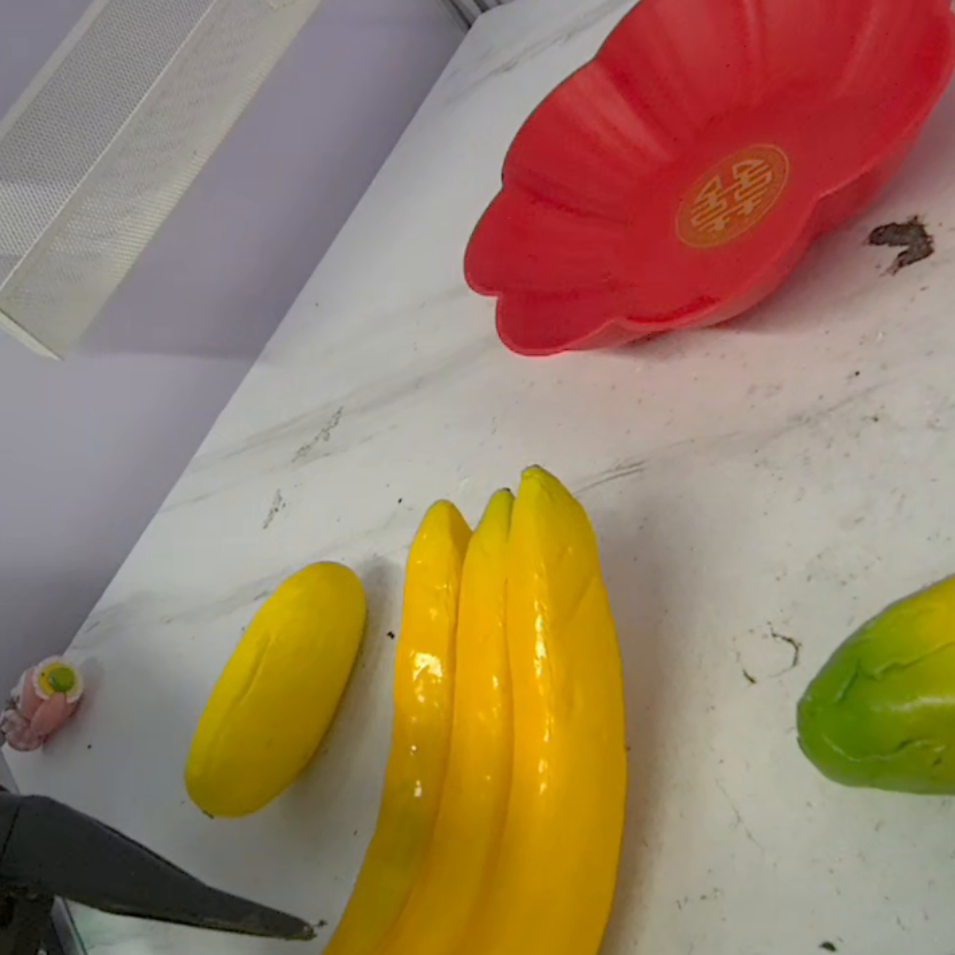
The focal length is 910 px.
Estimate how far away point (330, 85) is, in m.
0.796
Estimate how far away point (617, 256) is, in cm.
47.3
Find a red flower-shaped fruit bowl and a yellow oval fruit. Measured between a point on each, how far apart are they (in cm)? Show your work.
Red flower-shaped fruit bowl: pixel (726, 134), depth: about 46.9 cm
Yellow oval fruit: pixel (279, 687), depth: about 40.3 cm
Gap in the image plane: about 33.4 cm
Depth gap = 46.9 - 40.3 = 6.6 cm
Distance = sqrt(gap in the image plane^2 + depth gap^2) = sqrt(33.4^2 + 6.6^2) = 34.0 cm
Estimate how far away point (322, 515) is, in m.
0.543
